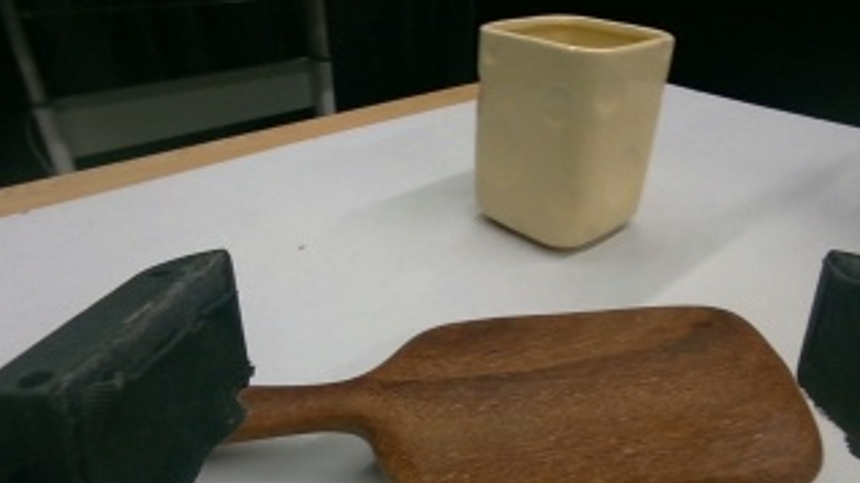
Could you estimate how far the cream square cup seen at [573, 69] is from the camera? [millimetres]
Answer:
Around 275 millimetres.
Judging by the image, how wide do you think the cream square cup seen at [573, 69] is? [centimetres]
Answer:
9.8 centimetres, roughly.
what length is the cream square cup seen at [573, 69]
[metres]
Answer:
I'd guess 0.138 metres.
